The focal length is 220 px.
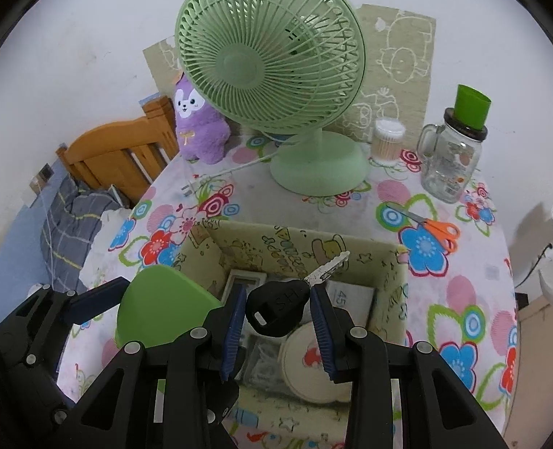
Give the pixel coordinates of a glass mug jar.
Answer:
(449, 160)

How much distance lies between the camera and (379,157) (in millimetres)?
356

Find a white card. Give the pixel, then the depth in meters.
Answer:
[352, 298], 0.188 meters

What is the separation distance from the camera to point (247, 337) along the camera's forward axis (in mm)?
200

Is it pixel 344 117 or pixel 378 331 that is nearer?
pixel 378 331

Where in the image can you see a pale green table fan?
(272, 66)

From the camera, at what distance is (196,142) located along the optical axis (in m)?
0.405

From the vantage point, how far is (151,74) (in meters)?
0.394

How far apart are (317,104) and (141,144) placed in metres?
0.596

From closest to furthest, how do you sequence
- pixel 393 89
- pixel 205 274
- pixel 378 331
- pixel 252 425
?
pixel 252 425 < pixel 378 331 < pixel 205 274 < pixel 393 89

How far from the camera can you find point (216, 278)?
0.240 metres

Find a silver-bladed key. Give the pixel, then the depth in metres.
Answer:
(279, 305), 0.117 metres

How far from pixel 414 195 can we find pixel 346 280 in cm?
21.0

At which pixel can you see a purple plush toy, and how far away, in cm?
(199,131), 39.1 cm

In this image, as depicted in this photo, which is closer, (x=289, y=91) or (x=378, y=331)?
(x=378, y=331)

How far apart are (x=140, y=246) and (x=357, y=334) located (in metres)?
0.381

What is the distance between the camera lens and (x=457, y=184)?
249 millimetres

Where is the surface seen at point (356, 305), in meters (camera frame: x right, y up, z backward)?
(0.073, -0.074, -0.186)

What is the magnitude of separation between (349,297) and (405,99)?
0.366 m

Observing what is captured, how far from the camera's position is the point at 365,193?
1.075 ft

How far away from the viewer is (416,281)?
22.9 centimetres

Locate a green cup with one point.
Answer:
(471, 106)

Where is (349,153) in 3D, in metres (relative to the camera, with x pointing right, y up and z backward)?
(0.126, 0.124, -0.358)
